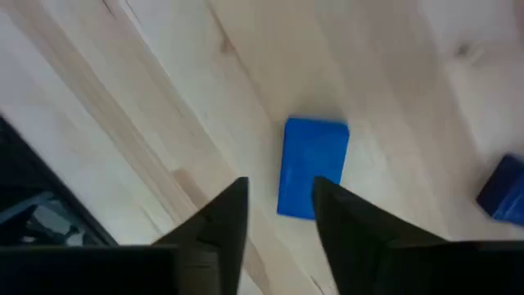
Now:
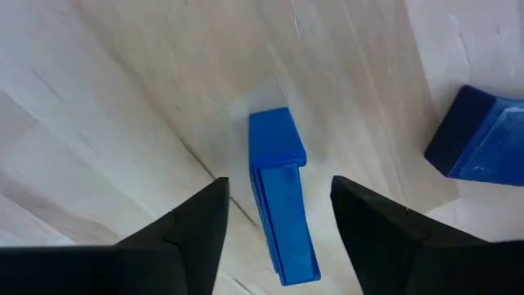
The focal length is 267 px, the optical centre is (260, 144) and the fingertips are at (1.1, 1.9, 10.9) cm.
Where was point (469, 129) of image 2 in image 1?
[510, 184]
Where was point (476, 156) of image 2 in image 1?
[517, 205]
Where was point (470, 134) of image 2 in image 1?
[510, 188]
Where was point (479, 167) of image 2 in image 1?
[518, 214]
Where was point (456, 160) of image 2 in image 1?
[499, 204]
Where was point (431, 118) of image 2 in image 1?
[480, 172]
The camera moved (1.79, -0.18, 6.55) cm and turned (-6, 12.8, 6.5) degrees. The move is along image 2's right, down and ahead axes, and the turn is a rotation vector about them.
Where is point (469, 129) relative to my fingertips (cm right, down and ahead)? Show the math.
Match in image 1: (510, 184)
Lens distortion: small
Without the rotation = (510, 184) rotated by (6, -12.8, -6.5) degrees = (416, 131)
Disparity in x = 416 - 469 = -53 px
Pixels from centre = 416 - 260 = 156 px
Depth = (focal length * move right - pixels from centre * move ahead) / disparity = (267 * 1.79 - 156 * 6.55) / (-53) = (477.93 - 1021.8) / (-53) = -543.87 / (-53) = 10.3 cm
Right of the camera = (x - centre x) * depth / focal length = (469 - 260) * 10.3 / 267 = 8.1 cm
Down from the camera = (y - centre y) * depth / focal length = (129 - 144) * 10.3 / 267 = -0.6 cm
Offset = (right, down, depth) - fingertips = (8.1, -0.6, 10.3) - (1.1, 1.9, 10.9) = (7.0, -2.5, -0.6) cm
Between the fingers? no
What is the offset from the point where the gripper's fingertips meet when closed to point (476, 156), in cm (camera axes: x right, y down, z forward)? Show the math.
Match in image 1: (517, 205)
Lens distortion: small
Without the rotation = (517, 205) rotated by (6, -12.8, -6.5) degrees = (422, 148)
Disparity in x = 422 - 476 = -54 px
Pixels from centre = 422 - 260 = 162 px
Depth = (focal length * move right - pixels from centre * move ahead) / disparity = (267 * 1.79 - 162 * 6.55) / (-54) = (477.93 - 1061.1) / (-54) = -583.17 / (-54) = 10.8 cm
Right of the camera: about 8.9 cm
Down from the camera: about 0.5 cm
Offset = (right, down, depth) - fingertips = (8.9, 0.5, 10.8) - (1.1, 1.9, 10.9) = (7.8, -1.4, -0.1) cm
Between the fingers? no
